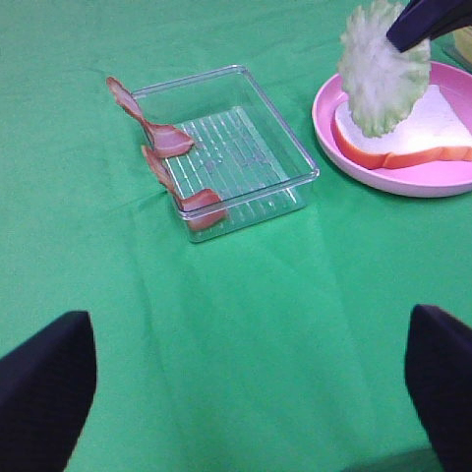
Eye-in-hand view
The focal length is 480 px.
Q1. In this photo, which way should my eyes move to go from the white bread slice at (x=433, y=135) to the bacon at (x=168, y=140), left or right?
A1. left

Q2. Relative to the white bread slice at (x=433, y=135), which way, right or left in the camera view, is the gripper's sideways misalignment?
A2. left

